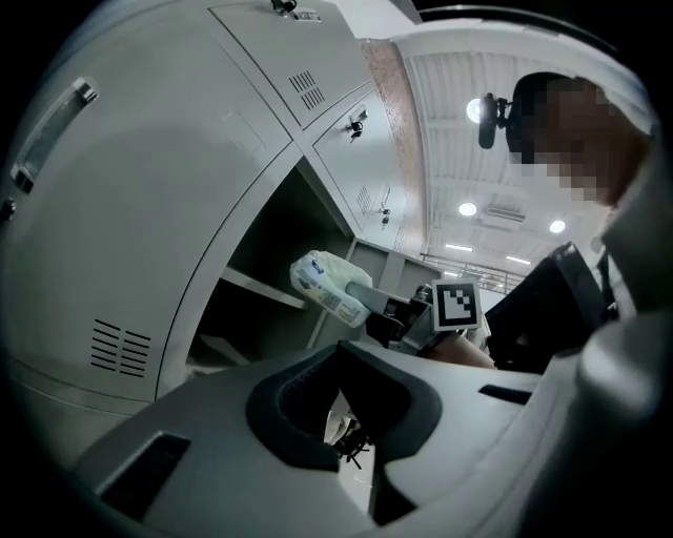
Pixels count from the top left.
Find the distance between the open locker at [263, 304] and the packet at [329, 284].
around 32.5cm
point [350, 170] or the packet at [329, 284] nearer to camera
the packet at [329, 284]
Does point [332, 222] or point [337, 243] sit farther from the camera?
point [337, 243]
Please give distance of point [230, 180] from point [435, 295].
around 28.3cm
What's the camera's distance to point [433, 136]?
around 244.7cm
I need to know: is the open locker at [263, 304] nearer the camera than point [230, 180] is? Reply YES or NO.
NO
